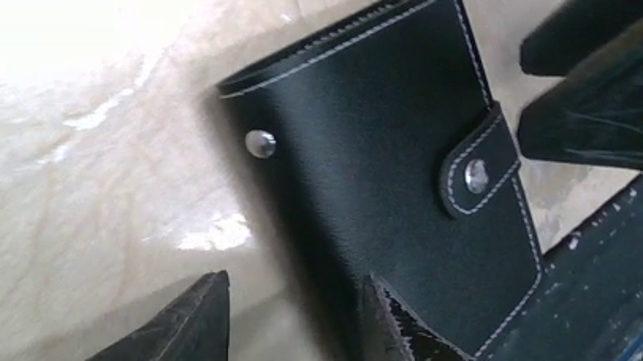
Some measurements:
Prompt: Is the straight-line distance from the robot's fingertips to the silver snap at pixel x=262, y=144 at most 6.7 cm? Yes or no?
Response: yes

Prompt: Toward the card holder at pixel x=377, y=143, how far does the silver snap at pixel x=262, y=144 need to go in each camera direction: left/right, up/down, forward/back? Measure in centimetres. Positive means right and down and forward.
Response: [2.8, -0.1, 1.2]

